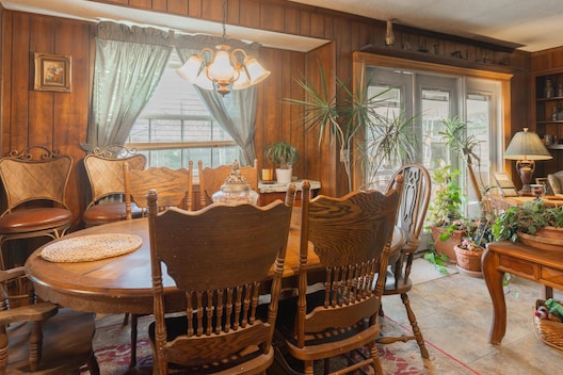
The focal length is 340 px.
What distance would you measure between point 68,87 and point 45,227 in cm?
125

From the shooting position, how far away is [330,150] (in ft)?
11.8

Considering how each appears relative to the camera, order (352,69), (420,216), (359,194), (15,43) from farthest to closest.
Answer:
1. (352,69)
2. (15,43)
3. (420,216)
4. (359,194)

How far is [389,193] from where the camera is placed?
136cm

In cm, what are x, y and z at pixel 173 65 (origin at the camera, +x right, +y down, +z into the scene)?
(-108, -122, 341)

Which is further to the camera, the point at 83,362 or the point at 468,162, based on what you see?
the point at 468,162

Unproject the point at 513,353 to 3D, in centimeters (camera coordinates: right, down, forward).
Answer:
(135, 96, 203)

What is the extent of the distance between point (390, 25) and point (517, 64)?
8.55 ft

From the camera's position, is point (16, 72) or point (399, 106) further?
point (399, 106)

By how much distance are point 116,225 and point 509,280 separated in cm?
329

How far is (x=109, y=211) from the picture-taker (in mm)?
2757

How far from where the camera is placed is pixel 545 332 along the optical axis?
6.87 feet

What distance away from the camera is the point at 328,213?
48.1 inches

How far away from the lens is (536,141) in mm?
4207

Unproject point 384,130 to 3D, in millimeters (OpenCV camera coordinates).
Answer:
(1048, -584, 3489)

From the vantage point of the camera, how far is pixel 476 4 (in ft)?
10.9

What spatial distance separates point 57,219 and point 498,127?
5263 millimetres

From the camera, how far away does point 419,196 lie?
7.11ft

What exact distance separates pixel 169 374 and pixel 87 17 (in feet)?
9.71

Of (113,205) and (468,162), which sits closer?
(113,205)

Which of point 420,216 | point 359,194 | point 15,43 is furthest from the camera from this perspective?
point 15,43

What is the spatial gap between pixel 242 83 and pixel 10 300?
1.65 m

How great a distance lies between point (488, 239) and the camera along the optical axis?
10.9 feet
